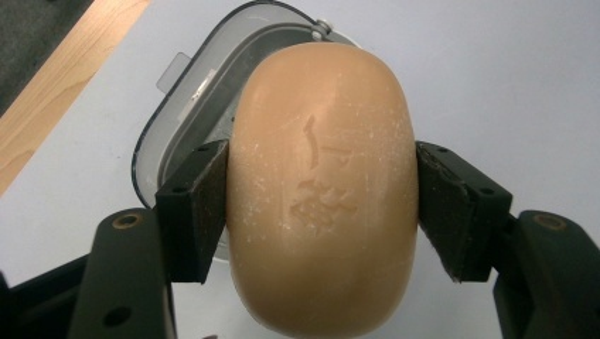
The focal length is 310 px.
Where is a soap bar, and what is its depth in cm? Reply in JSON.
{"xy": [323, 194], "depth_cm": 8.1}
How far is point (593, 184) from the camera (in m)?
0.174
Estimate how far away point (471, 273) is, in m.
0.078
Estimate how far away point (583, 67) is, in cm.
18.3
